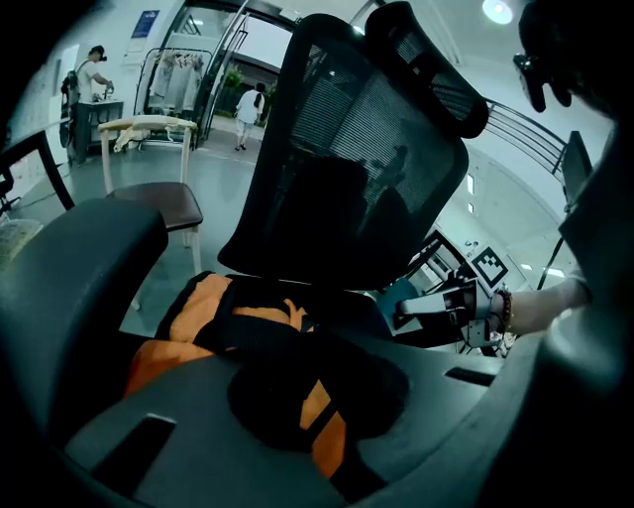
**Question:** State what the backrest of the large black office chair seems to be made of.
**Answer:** Mesh fabric

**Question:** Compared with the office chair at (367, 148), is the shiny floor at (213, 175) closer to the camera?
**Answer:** Nope.

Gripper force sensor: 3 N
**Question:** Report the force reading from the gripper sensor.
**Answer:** The gripper force sensor reads 3 N.

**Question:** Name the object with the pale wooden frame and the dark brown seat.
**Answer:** A chair

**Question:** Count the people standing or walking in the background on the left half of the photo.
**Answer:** There are two people in the background.

